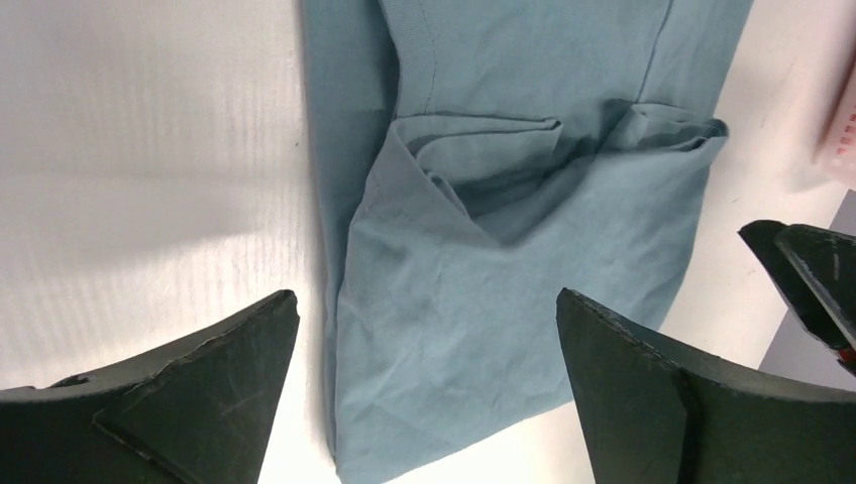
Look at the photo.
In this image, how far are the gripper's fingertips from the cloth near column 536, row 182 (centimetres)? 12.5 centimeters.
